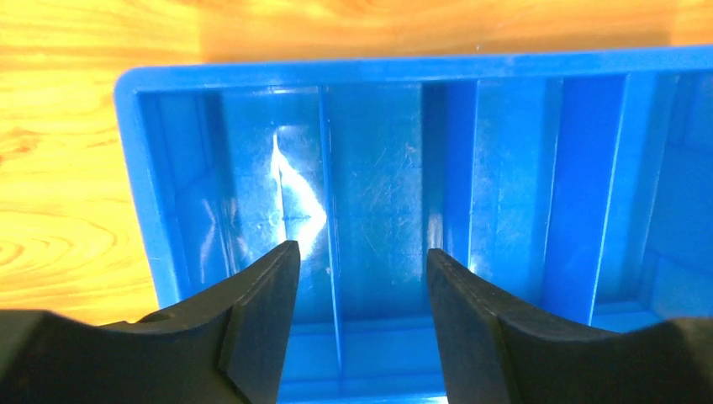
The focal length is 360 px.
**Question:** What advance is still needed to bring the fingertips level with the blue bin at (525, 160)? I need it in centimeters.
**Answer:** Roughly 11.4 centimeters

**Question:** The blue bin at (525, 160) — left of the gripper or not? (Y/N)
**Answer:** N

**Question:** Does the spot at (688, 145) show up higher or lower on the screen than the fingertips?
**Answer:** Higher

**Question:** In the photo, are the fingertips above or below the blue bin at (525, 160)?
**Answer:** Below

